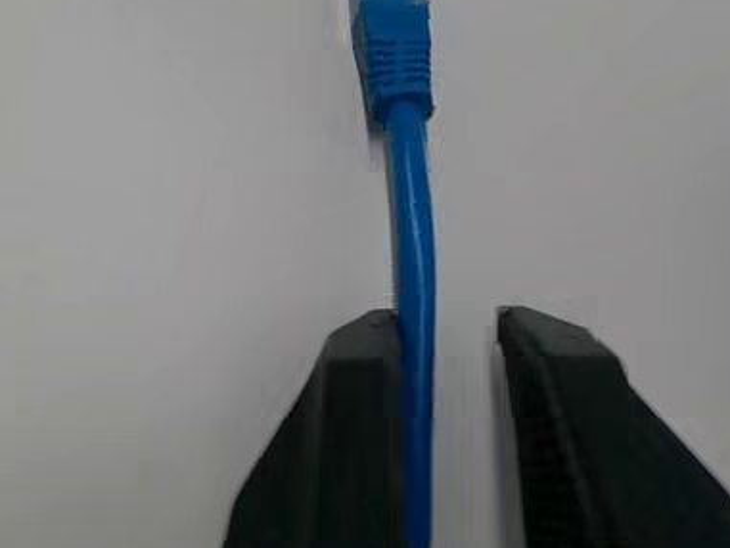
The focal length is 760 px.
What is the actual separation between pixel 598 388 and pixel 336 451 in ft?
0.087

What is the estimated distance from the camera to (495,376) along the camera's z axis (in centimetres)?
11.3

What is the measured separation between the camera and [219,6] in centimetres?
13.0

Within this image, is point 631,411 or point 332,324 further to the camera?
point 332,324

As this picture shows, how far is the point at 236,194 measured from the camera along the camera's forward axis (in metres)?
0.117

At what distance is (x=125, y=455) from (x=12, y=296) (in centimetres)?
2.7

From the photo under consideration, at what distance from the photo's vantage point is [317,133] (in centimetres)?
12.4

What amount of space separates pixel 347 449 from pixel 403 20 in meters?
0.079

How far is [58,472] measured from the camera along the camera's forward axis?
10.0 cm

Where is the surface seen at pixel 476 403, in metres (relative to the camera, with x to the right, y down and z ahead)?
(0.016, 0.019, 0.110)

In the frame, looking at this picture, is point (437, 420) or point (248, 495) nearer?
point (248, 495)

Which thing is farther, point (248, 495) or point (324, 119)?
point (324, 119)

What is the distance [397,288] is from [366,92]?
0.035 meters

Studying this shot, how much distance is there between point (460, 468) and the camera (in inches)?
4.12

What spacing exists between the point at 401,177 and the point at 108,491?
6.1 cm

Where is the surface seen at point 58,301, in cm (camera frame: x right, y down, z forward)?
(-4.3, 0.4, 10.7)

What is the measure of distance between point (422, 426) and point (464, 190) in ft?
0.148

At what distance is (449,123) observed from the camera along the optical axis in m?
0.131

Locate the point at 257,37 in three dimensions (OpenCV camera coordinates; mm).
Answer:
(-18, -40, 129)

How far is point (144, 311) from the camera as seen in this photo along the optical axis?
10.9 centimetres

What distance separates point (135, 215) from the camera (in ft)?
0.372
